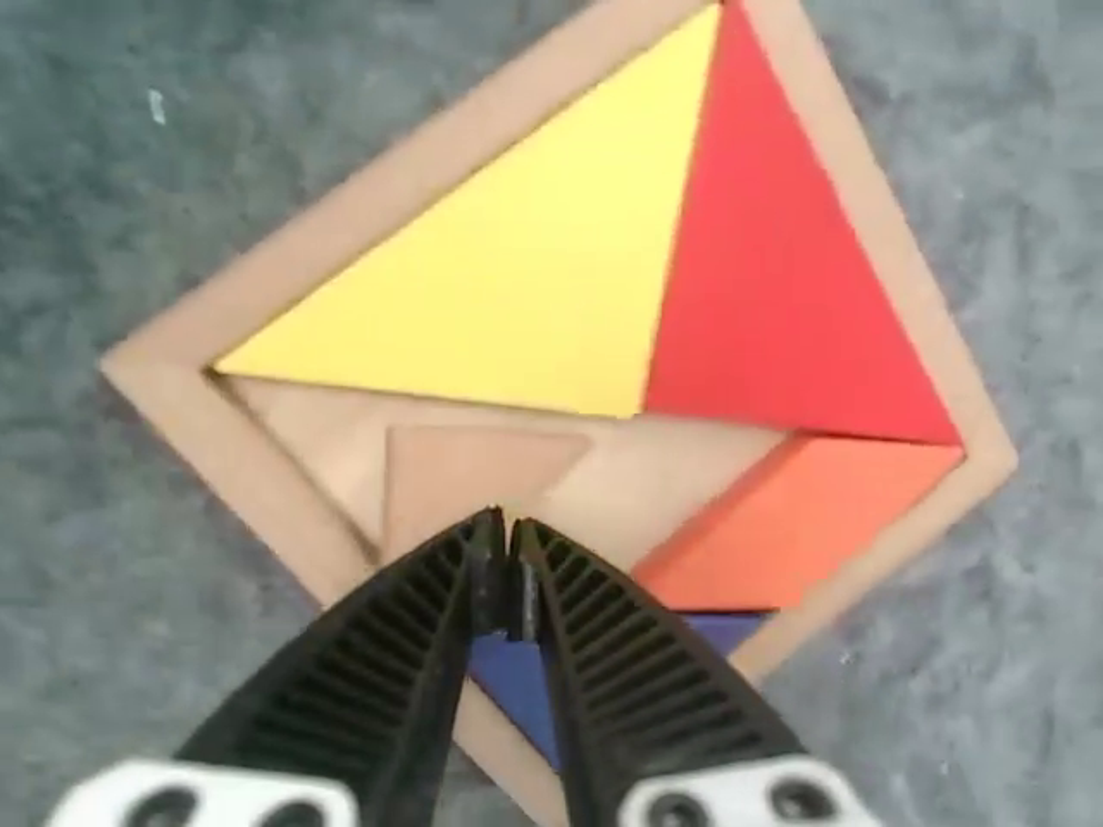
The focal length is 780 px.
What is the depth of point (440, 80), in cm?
13.1
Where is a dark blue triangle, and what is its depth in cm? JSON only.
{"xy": [507, 671], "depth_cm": 14.8}
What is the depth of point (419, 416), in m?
0.137
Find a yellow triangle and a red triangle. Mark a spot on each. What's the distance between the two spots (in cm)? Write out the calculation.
Yellow triangle: pixel (514, 293), depth ≈ 13.1 cm
Red triangle: pixel (783, 335), depth ≈ 14.7 cm
Gap across the image ≈ 5.0 cm
Depth gap = 14.7 − 13.1 = 1.6 cm
Total distance = √(gap across the image² + depth gap²) = √(5.0² + 1.6²) = 5.2 cm
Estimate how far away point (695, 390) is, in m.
0.144
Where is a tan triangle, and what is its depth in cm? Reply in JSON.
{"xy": [445, 472], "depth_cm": 14.1}
